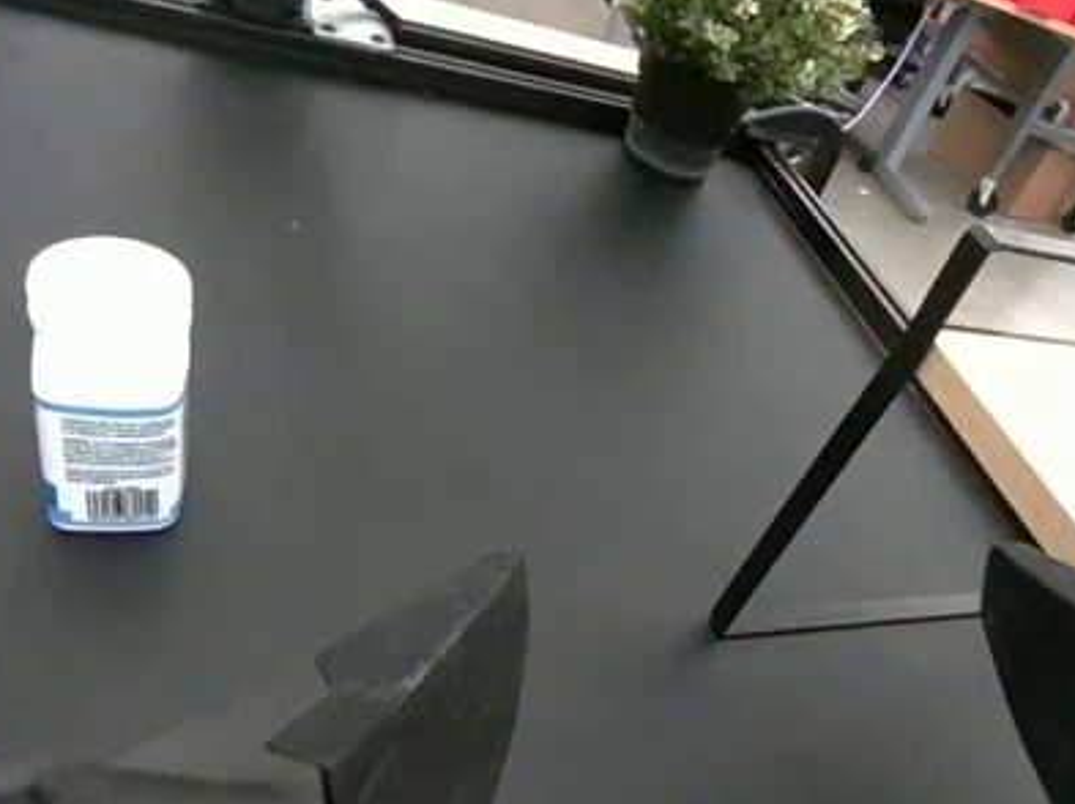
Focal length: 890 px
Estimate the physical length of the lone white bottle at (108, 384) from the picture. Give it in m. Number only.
0.092
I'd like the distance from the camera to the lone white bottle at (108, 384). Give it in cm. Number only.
24.3
